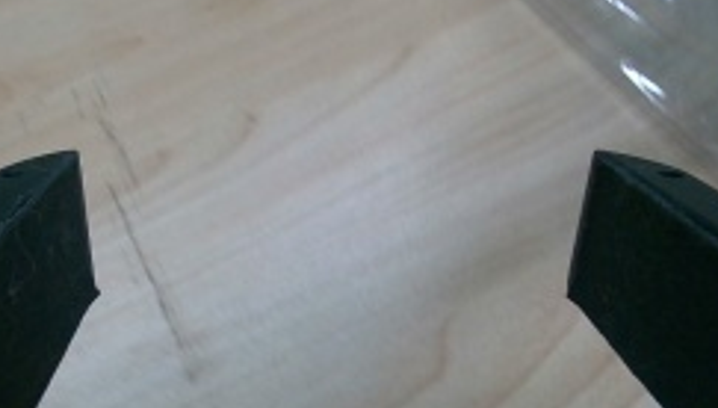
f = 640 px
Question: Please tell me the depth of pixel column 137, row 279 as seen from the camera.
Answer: Maybe 18.8 cm.

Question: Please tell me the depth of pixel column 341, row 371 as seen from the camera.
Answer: Maybe 17.5 cm.

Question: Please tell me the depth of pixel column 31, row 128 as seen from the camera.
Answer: Maybe 21.8 cm.

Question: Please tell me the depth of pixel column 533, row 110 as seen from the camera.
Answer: Maybe 22.6 cm.

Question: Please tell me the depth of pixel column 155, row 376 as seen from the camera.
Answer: Maybe 17.2 cm.

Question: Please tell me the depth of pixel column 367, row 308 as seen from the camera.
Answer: Maybe 18.5 cm.

